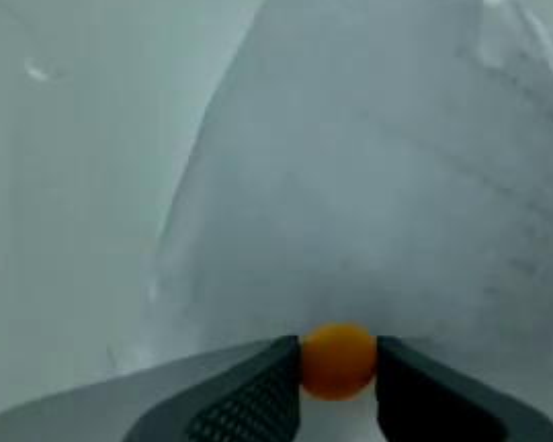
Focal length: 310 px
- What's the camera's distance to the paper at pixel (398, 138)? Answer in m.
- It's 0.114m away.
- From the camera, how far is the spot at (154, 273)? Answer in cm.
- The spot at (154, 273) sits about 11.5cm away.
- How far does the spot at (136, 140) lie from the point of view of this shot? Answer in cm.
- Roughly 11.4cm from the viewpoint.
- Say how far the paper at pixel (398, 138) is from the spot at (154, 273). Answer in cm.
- Approximately 10.8cm.
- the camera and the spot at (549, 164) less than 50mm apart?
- nope
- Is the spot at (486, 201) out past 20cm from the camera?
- nope
